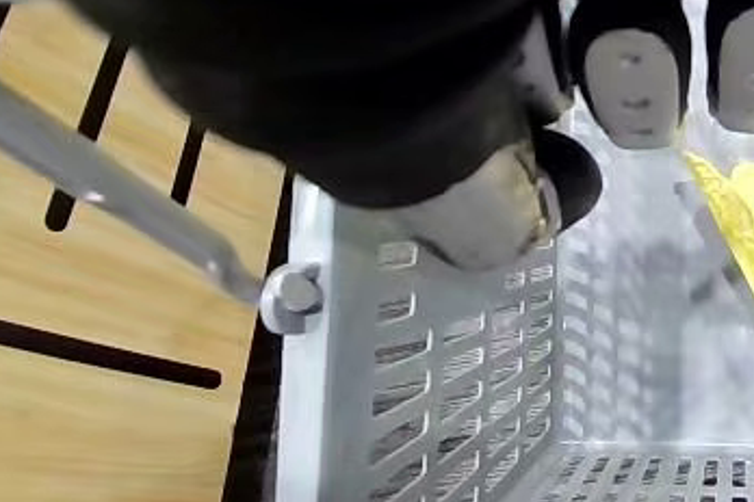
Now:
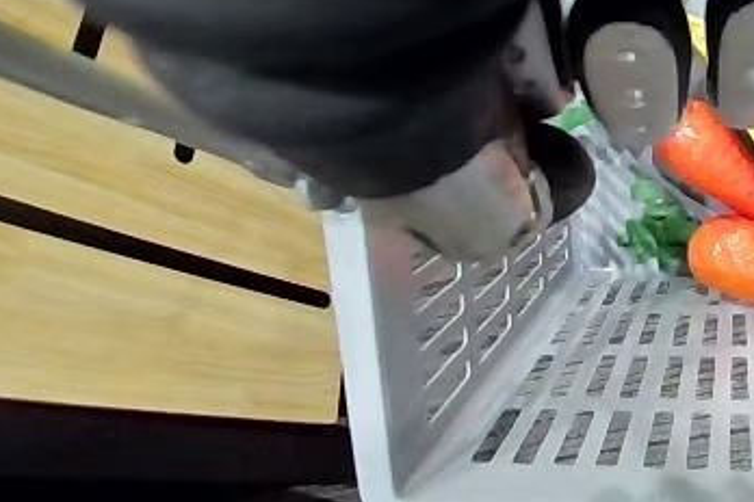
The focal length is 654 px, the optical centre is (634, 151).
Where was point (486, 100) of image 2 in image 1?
on the gripper
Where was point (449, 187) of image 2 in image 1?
on the gripper
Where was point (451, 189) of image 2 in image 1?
on the gripper
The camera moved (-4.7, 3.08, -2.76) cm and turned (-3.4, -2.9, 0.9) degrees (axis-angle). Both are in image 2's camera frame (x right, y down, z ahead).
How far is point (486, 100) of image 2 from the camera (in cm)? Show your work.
Match in image 1: it moves with the camera, so can't triangulate
Depth ≈ 7.1 cm
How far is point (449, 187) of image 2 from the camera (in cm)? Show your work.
Match in image 1: it moves with the camera, so can't triangulate
Depth ≈ 8.0 cm
